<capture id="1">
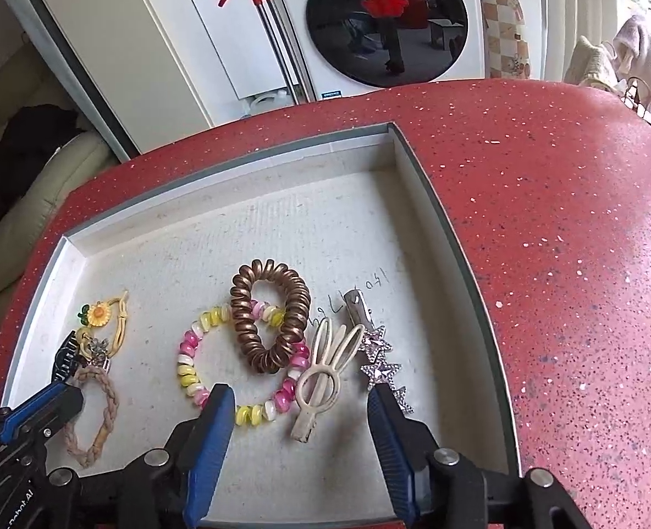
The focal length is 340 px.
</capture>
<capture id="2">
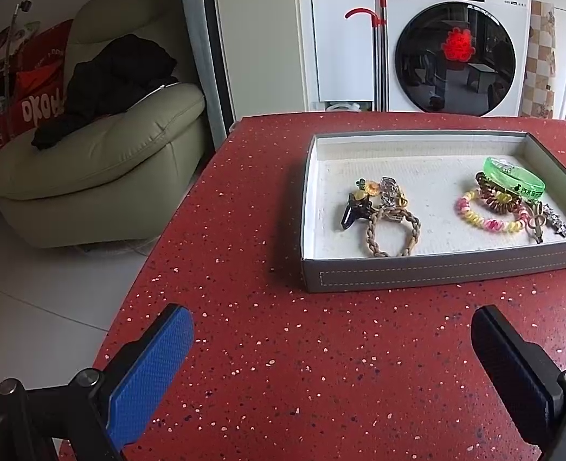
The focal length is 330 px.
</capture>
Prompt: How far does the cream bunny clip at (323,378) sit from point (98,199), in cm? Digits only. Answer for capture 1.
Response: 37

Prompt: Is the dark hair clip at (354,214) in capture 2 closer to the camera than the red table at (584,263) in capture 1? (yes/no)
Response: no

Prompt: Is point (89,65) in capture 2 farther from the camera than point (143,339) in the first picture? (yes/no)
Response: yes

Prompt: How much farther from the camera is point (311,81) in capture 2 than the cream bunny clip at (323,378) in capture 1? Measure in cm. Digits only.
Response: 98

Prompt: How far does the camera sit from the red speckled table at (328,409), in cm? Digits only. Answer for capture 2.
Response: 18

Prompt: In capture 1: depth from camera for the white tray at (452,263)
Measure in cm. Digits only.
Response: 14

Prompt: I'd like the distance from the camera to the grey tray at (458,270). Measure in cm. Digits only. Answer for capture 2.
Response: 22

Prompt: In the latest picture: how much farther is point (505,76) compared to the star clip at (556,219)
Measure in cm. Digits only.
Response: 76

